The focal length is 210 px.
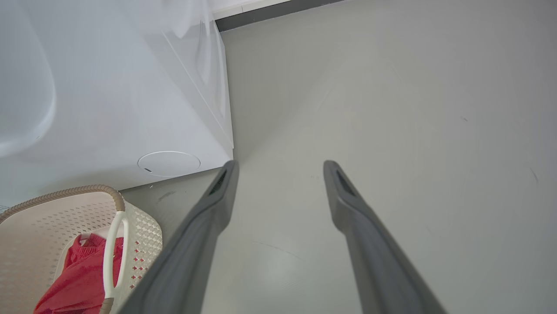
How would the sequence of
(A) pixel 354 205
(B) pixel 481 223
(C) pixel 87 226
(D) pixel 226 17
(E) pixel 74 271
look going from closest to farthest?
(A) pixel 354 205
(E) pixel 74 271
(B) pixel 481 223
(C) pixel 87 226
(D) pixel 226 17

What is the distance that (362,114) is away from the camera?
0.544m

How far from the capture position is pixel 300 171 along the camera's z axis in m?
0.495

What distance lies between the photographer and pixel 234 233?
1.475 feet

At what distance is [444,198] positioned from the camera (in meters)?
0.421

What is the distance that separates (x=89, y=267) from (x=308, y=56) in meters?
0.733

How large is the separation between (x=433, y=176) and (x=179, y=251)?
524mm

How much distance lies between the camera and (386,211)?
0.425 meters

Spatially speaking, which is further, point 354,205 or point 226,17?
point 226,17

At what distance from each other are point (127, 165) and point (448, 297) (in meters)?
0.622

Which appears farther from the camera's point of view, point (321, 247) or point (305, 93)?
point (305, 93)

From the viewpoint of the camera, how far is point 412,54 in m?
0.614

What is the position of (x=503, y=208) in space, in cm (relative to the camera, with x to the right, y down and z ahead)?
(43.8, 10.8, 39.4)

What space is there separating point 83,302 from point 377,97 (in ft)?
2.427

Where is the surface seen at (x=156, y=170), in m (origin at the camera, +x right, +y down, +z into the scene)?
(-0.250, 0.035, 0.445)

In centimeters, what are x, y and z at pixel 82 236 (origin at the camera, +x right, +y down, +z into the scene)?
(-42.9, 18.4, 45.9)

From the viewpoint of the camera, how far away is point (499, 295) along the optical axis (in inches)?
13.13

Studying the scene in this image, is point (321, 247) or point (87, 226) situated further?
point (87, 226)

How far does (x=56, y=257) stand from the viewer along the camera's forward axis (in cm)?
45.1

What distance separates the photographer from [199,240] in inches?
2.75

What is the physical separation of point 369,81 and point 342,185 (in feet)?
1.911

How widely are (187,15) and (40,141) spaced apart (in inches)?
13.03

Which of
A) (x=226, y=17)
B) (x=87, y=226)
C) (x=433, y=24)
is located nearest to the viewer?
(x=87, y=226)
